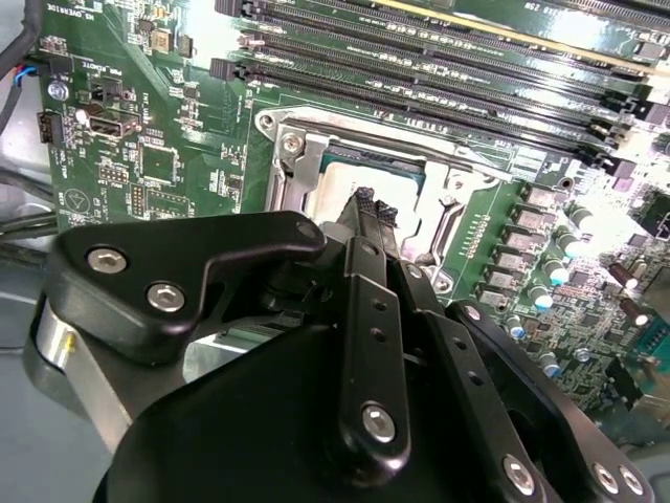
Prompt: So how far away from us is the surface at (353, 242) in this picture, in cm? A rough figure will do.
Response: 12 centimeters

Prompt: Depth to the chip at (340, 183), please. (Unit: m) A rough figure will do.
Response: 0.17 meters

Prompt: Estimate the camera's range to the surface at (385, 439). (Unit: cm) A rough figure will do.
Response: 6 centimeters

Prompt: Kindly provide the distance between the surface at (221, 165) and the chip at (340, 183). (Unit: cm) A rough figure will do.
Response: 5 centimeters

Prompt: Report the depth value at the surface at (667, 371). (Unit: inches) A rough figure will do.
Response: 8 inches

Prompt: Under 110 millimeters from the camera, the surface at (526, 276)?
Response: no

